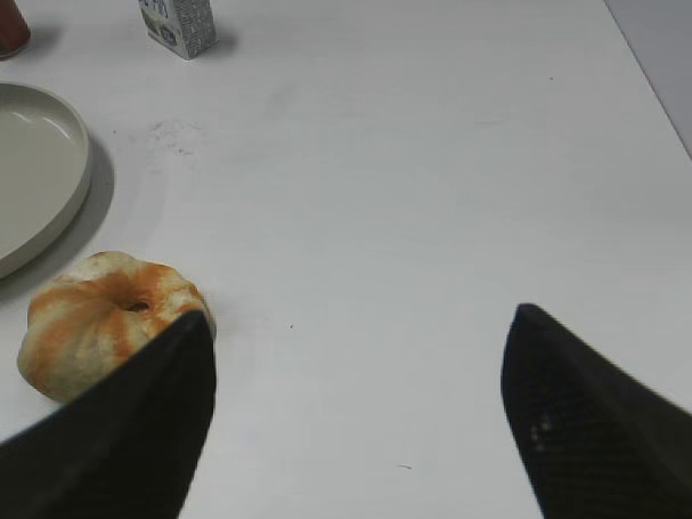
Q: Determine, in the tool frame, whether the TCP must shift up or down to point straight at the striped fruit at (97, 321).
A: Down.
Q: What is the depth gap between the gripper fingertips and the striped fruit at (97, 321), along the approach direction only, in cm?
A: 18.1cm.
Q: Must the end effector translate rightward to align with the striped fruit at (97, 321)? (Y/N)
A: N.
